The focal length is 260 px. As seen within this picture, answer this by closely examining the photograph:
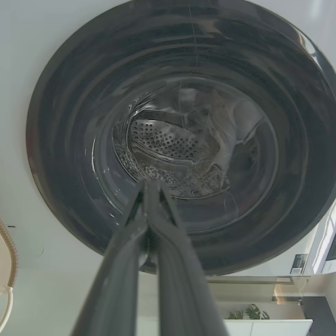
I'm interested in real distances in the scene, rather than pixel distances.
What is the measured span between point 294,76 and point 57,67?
308 mm

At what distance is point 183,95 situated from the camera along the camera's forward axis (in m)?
0.387

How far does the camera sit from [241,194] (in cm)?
45.8

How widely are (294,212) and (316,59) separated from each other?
0.746 ft

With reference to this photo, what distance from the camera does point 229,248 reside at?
499mm

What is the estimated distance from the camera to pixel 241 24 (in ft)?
1.044

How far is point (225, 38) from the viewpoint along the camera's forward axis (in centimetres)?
32.3

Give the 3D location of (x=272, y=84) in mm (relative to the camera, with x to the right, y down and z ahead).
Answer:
(134, -108, 347)

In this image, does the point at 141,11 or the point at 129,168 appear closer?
the point at 141,11

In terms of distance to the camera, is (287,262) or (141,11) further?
(287,262)

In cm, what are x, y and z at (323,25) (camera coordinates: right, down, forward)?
(18.7, -17.2, 32.6)

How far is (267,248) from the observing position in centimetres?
47.5

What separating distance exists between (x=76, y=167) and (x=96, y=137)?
0.204 feet

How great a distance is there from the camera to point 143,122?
0.422 m

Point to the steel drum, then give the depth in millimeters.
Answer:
[172, 140], 447 millimeters

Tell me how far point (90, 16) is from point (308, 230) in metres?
0.462

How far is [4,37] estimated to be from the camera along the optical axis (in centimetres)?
34.1
